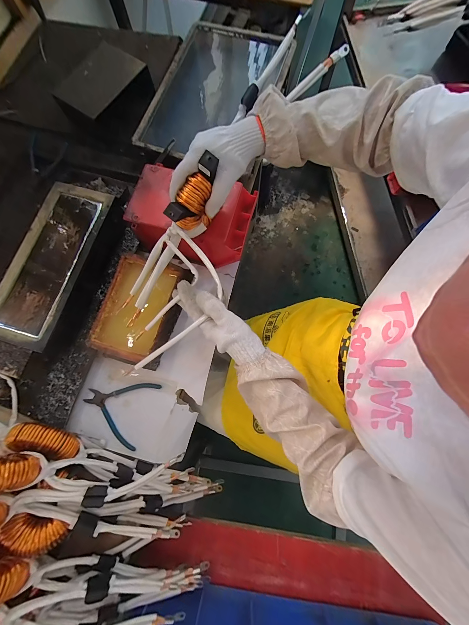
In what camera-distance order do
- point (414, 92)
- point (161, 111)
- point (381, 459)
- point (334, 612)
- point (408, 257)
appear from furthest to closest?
point (161, 111)
point (334, 612)
point (414, 92)
point (408, 257)
point (381, 459)

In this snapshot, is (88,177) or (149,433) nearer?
(149,433)

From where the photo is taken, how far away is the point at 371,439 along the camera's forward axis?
0.236 metres

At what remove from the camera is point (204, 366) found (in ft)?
1.637

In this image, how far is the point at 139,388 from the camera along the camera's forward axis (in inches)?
19.78

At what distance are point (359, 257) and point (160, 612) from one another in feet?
4.515

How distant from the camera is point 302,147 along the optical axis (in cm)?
35.1

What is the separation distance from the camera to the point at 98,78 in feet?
2.072

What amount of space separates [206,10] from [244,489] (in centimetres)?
210.8

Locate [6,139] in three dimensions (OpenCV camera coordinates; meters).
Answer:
(-0.614, -0.466, 0.663)

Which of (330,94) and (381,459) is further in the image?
(330,94)

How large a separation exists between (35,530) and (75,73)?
97.6 centimetres

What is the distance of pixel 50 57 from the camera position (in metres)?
0.756

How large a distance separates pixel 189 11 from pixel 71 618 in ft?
6.248

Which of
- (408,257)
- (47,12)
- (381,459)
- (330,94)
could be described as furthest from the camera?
(47,12)

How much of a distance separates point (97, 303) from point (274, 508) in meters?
1.177

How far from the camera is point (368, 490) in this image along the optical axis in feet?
0.840

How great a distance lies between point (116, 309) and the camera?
1.636 feet

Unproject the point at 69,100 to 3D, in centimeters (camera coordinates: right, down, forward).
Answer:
(-40.2, -51.6, 59.9)

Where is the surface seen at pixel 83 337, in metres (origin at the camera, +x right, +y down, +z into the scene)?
(-0.329, 0.054, 0.537)

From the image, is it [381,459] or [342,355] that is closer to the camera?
[381,459]

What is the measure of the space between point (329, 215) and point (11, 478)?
164.5 cm

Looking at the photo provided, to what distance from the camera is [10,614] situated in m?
0.342
